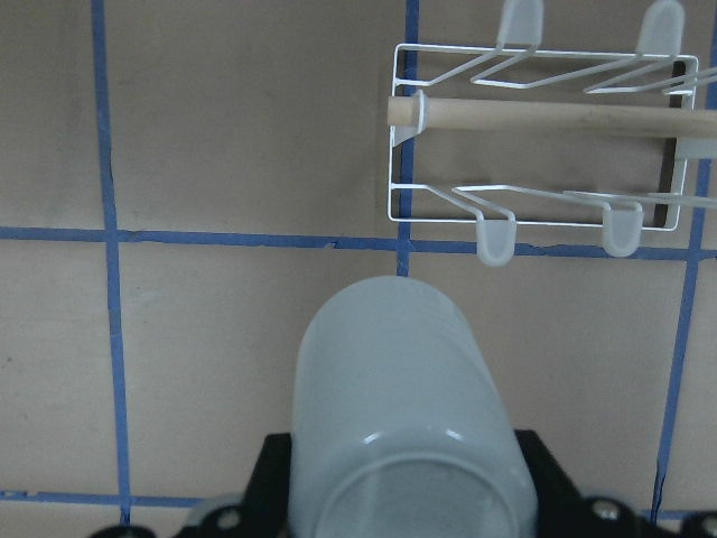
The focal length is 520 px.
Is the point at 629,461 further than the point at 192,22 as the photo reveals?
Yes

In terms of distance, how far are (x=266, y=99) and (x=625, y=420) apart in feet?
1.324

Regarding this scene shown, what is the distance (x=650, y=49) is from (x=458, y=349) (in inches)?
7.71

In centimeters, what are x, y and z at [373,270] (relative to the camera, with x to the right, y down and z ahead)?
(1.0, 0.1, 42.6)

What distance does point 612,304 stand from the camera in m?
0.431

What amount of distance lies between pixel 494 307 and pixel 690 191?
0.179m

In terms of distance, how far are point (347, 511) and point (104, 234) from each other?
377 millimetres

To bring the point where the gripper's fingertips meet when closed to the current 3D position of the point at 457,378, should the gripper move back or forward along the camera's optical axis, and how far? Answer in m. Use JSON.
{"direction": "back", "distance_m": 0.028}

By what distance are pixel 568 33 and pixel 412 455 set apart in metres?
0.382

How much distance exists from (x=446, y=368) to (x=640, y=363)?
378mm

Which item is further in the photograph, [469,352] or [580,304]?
[580,304]

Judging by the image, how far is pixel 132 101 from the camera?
0.401 metres

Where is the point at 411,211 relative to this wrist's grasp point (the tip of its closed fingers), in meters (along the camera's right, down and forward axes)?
(0.029, -0.104, 0.256)

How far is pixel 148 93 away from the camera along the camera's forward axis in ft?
1.313

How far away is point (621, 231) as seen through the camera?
0.265 meters

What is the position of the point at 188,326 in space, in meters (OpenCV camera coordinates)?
(-0.144, 0.048, 0.436)

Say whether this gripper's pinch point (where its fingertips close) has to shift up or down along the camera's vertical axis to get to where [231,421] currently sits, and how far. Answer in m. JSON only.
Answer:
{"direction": "down", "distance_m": 0.075}

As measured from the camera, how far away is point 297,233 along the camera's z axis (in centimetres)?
42.1

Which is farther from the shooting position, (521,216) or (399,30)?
(521,216)

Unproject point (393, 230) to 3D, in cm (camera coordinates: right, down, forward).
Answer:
(2.7, -3.1, 42.0)

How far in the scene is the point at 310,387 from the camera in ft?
0.476

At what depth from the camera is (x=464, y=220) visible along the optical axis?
41.6 centimetres

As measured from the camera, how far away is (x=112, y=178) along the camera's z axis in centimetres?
41.3

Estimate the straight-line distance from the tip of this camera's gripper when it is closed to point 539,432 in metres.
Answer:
0.337

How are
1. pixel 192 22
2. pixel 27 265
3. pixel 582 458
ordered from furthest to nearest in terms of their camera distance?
pixel 582 458 > pixel 27 265 > pixel 192 22

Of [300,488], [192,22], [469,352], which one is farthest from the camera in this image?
[192,22]

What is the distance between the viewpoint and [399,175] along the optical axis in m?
0.410
